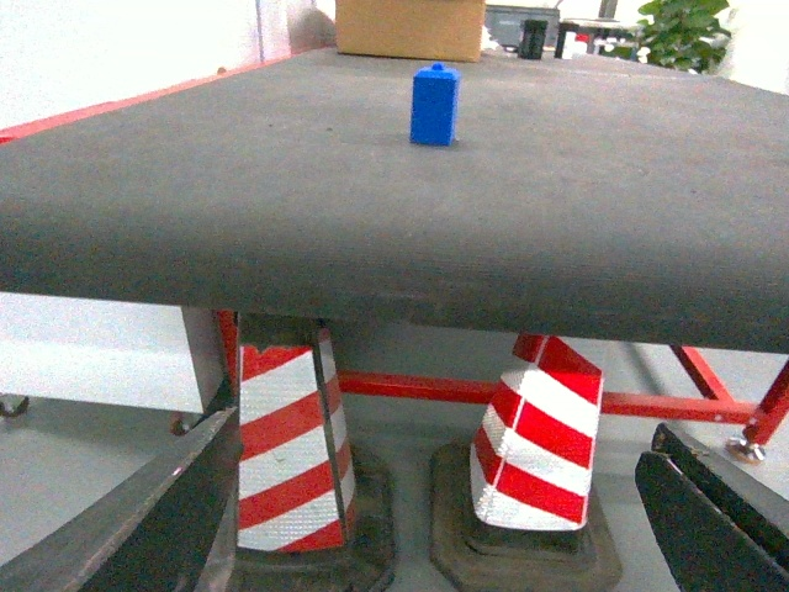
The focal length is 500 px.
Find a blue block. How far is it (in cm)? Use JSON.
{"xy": [437, 83], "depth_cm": 52.6}
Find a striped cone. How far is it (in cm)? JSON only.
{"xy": [533, 449], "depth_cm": 82.6}
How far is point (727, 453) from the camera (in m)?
1.198
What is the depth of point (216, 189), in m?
0.396
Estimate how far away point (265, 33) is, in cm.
131.3
